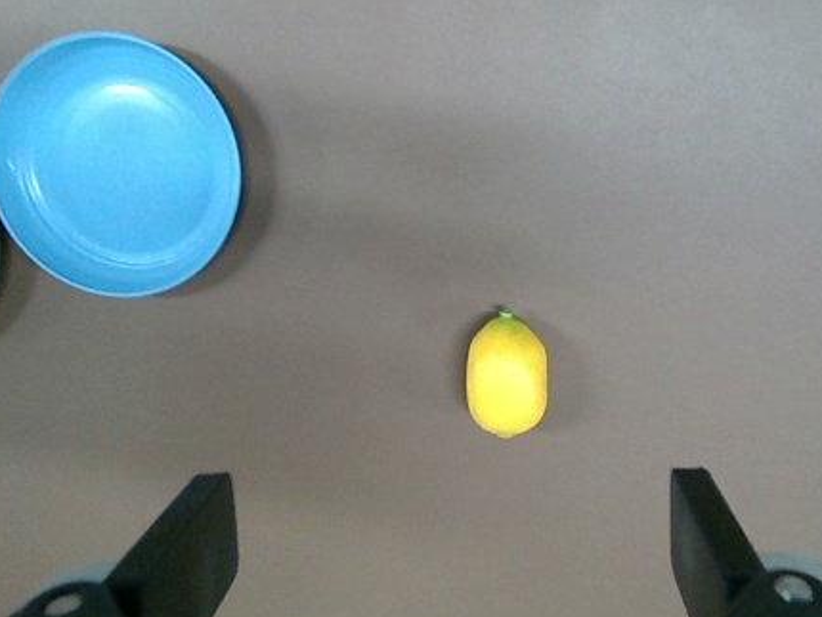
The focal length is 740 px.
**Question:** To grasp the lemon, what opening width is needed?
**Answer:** 54 mm

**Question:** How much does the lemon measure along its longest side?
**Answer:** 87 mm

